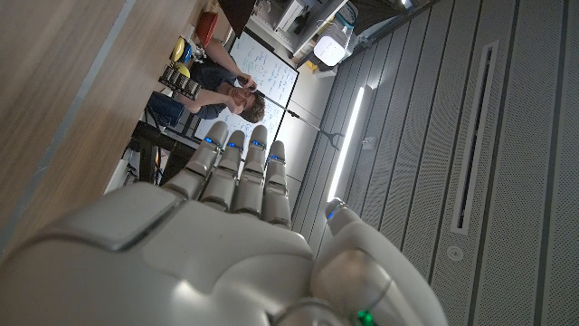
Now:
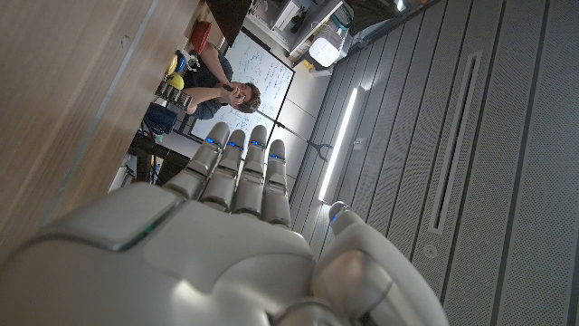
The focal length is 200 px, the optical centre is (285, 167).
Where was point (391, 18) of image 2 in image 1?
[396, 15]
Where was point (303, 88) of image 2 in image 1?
[307, 89]
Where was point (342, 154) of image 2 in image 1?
[351, 153]
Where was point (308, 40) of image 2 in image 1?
[312, 39]
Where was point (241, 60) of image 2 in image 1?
[244, 60]
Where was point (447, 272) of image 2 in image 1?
[475, 277]
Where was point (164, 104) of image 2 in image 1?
[170, 94]
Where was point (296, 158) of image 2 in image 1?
[301, 160]
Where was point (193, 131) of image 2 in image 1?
[196, 133]
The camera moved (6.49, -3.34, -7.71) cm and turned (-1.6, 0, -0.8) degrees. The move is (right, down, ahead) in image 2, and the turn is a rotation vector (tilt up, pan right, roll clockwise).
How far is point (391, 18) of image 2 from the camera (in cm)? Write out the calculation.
Same point in image 1: (396, 15)
Lens distortion: small, but non-square pixels can throw off triangulation
Depth ≈ 214.1 cm
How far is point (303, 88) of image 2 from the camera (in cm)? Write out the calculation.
Same point in image 1: (307, 89)
Lens distortion: small, but non-square pixels can throw off triangulation
Depth ≈ 283.9 cm
